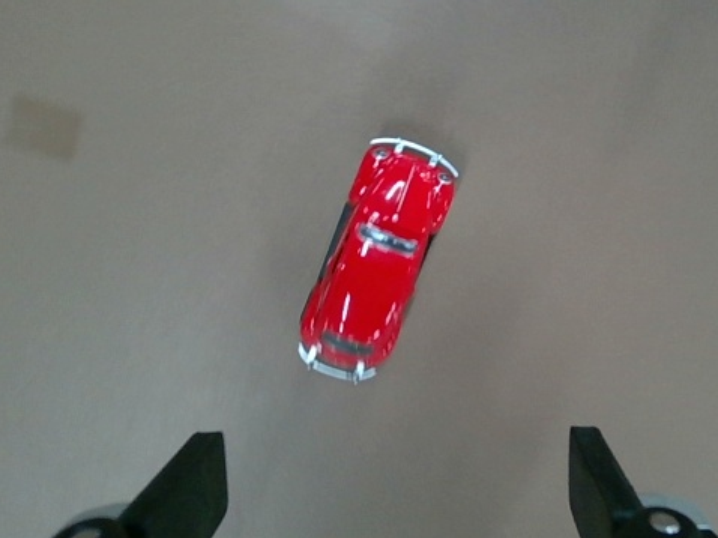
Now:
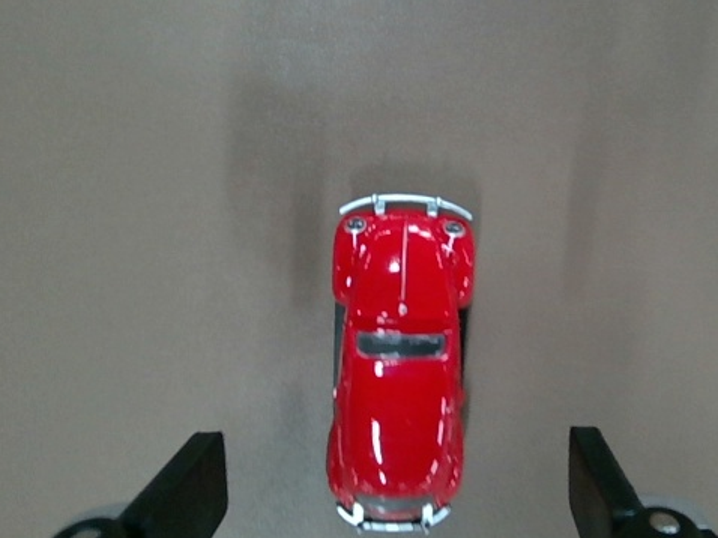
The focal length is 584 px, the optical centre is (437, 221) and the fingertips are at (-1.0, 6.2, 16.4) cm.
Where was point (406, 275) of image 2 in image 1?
[404, 197]
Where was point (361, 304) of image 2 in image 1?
[368, 206]
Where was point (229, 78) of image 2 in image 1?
[322, 25]
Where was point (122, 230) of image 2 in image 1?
[209, 103]
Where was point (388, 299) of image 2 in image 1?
[387, 209]
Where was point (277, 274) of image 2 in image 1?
[311, 170]
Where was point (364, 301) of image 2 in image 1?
[371, 204]
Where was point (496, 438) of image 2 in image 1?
[423, 336]
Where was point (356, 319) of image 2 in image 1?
[362, 215]
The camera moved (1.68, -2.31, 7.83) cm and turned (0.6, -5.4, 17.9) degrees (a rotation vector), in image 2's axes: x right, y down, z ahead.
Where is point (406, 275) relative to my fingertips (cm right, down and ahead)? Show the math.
In image 1: (404, 197)
Lens distortion: small
Corrected for the turn = (404, 197) rotated by (-0.6, 5.4, -17.9) degrees = (453, 206)
Parallax in y = 206 - 275 = -69 px
Pixels from centre = 206 - 221 = -15 px
Depth = (focal length · move down - pixels from centre · move ahead) / parallax = (584 · (-2.31) - (-15) · 7.83) / (-69) = (-1349.04 - (-117.45)) / (-69) = -1231.59 / (-69) = 17.8 cm
Right of the camera = (x - centre x) · depth / focal length = (406 - 437) · 17.8 / 584 = -0.9 cm
Down from the camera = (y - centre y) · depth / focal length = (275 - 221) · 17.8 / 584 = 1.6 cm
Offset = (right, down, depth) - fingertips = (-0.9, 1.6, 17.8) - (-1.0, 6.2, 16.4) = (0.1, -4.6, 1.4) cm
Would the fingertips close on that exact spot? no
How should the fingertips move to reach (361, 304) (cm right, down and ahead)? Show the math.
In image 1: (368, 206)
Lens distortion: small
Corrected for the turn = (368, 206) rotated by (-0.6, 5.4, -17.9) degrees = (422, 225)
Parallax in y = 225 - 304 = -79 px
Pixels from centre = 225 - 221 = 4 px
Depth = (focal length · move down - pixels from centre · move ahead) / parallax = (584 · (-2.31) - 4 · 7.83) / (-79) = (-1349.04 - 31.32) / (-79) = -1380.36 / (-79) = 17.5 cm
Right of the camera = (x - centre x) · depth / focal length = (361 - 437) · 17.5 / 584 = -2.3 cm
Down from the camera = (y - centre y) · depth / focal length = (304 - 221) · 17.5 / 584 = 2.5 cm
Offset = (right, down, depth) - fingertips = (-2.3, 2.5, 17.5) - (-1.0, 6.2, 16.4) = (-1.3, -3.7, 1.1) cm
Would the fingertips close on that exact spot? no
